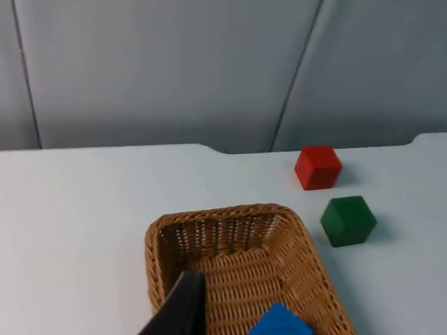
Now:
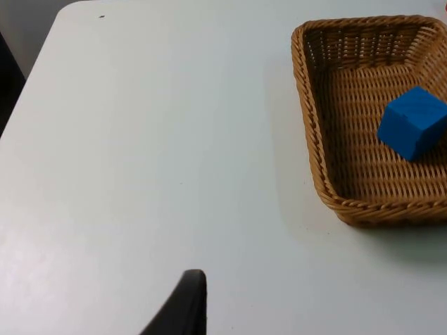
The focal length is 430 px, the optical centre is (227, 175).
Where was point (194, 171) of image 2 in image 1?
out of view
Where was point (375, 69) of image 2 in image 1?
[234, 256]
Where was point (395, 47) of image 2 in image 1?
[252, 232]
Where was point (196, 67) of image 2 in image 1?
[31, 260]
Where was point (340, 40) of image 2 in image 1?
[197, 231]
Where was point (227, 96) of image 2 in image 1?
[71, 304]
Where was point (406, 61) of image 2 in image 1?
[263, 245]
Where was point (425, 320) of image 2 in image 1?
out of view
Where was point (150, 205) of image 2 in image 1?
out of view
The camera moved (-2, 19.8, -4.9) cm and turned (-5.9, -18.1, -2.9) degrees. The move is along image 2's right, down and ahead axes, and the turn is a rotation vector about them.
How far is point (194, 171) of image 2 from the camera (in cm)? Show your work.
Same point in image 1: out of view, so can't triangulate
Estimated depth ≈ 51.5 cm
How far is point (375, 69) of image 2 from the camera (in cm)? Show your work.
Same point in image 1: (234, 256)
Lens distortion: small
Corrected for the turn = (234, 256) rotated by (5.9, 18.1, 2.9) degrees = (371, 218)
Disparity in y = 218 - 69 = 149 px
Pixels from centre = 218 - 175 = 43 px
Depth = (focal length · move down - pixels from centre · move ahead) / disparity = (430 · 19.8 - 43 · (-4.9)) / 149 = (8514 - (-210.7)) / 149 = 8724.7 / 149 = 58.6 cm
